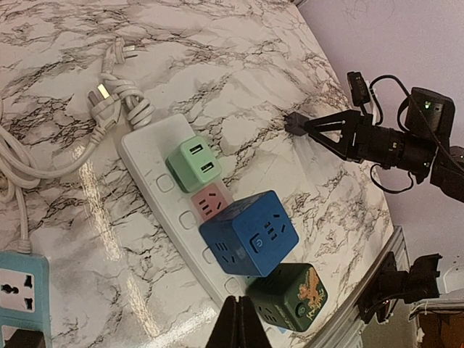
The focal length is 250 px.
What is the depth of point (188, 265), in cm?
24.9
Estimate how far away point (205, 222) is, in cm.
23.1
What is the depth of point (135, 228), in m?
0.23
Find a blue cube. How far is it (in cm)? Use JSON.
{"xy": [251, 235], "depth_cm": 19.6}
